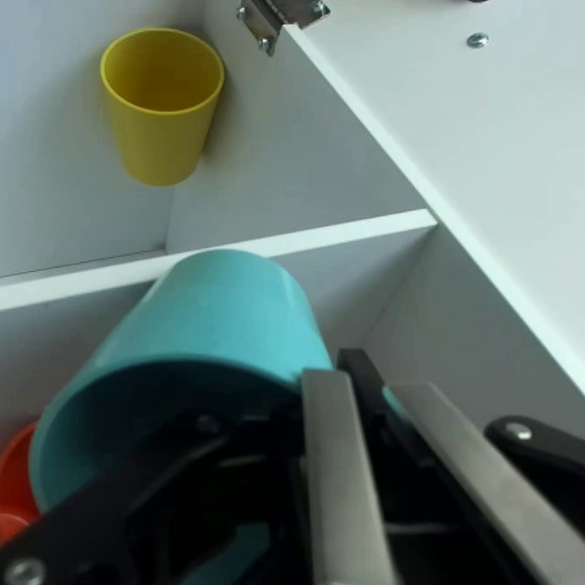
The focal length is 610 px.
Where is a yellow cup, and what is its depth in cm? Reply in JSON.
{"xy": [160, 125], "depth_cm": 38.7}
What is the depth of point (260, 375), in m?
0.131
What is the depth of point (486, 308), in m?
0.240
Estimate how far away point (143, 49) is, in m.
0.407
